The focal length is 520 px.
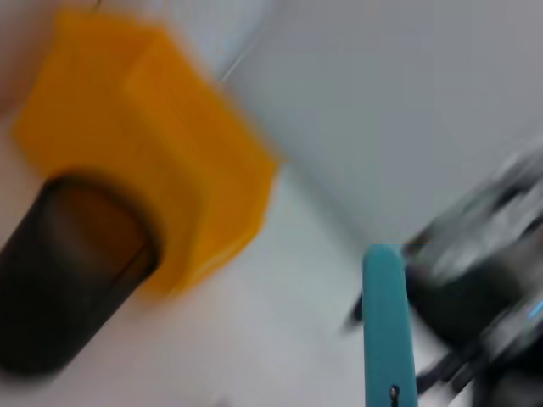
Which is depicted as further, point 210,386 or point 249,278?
point 249,278

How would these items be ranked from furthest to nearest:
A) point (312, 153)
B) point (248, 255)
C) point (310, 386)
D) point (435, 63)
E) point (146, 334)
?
point (435, 63), point (312, 153), point (248, 255), point (310, 386), point (146, 334)

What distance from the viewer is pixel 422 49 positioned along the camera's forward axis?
75.7 cm

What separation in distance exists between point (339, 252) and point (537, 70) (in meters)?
0.40

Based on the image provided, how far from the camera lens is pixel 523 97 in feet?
2.38

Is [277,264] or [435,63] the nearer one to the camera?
[277,264]

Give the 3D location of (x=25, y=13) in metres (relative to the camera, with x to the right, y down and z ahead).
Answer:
(-0.190, -0.151, 0.410)

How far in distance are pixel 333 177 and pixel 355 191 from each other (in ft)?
0.12

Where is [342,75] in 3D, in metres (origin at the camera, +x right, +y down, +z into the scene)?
(0.121, -0.207, 0.821)

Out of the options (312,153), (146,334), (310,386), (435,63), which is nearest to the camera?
(146,334)

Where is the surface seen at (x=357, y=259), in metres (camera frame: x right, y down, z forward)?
(0.099, 0.058, 0.561)

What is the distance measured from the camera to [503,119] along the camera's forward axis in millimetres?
746

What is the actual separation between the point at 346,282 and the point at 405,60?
1.342 ft

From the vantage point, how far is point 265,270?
18.22 inches

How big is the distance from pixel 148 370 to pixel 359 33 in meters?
0.62

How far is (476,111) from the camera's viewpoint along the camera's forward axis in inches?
29.82

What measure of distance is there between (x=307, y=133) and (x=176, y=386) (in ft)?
1.38

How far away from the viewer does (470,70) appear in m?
0.74

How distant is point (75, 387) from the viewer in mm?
304

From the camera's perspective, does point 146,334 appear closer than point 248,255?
Yes

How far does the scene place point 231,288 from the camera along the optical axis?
1.395 feet

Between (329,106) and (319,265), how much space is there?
0.36 meters

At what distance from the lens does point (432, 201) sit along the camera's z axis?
0.81 metres
